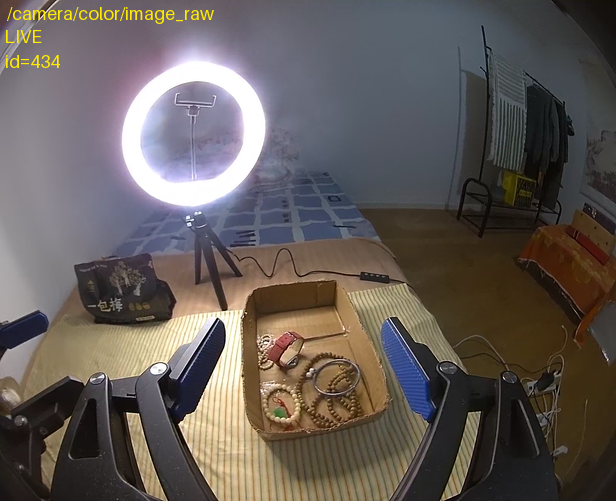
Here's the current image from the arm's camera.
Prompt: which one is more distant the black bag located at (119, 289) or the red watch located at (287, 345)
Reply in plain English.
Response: Given the black bag located at (119, 289) and the red watch located at (287, 345), the farther one from the lens is the black bag.

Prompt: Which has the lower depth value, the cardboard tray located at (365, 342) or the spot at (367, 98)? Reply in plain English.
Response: The cardboard tray located at (365, 342) and the spot at (367, 98) differ in depth, and the closer of them is the cardboard tray located at (365, 342).

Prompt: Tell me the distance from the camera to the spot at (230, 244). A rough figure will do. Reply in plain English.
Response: The range from the camera to the spot at (230, 244) is 72 cm.

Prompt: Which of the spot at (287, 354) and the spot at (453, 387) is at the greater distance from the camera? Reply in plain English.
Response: Checking the spot at (287, 354) against the spot at (453, 387), the farther from the camera turns out to be the spot at (287, 354).

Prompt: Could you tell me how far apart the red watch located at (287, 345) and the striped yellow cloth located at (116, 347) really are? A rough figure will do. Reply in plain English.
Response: In the real scene, the red watch located at (287, 345) and the striped yellow cloth located at (116, 347) are separated by 36 cm, point to point.

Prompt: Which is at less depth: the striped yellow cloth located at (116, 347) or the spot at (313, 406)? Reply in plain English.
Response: Of the striped yellow cloth located at (116, 347) and the spot at (313, 406), the shallower in depth is the spot at (313, 406).

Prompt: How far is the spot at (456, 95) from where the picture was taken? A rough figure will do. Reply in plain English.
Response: The spot at (456, 95) is at a depth of 129 cm.

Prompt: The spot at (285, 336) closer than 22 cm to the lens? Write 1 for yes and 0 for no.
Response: 0

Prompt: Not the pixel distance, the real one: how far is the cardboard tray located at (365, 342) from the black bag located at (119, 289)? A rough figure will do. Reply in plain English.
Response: The direct distance between the cardboard tray located at (365, 342) and the black bag located at (119, 289) works out to 47 cm.

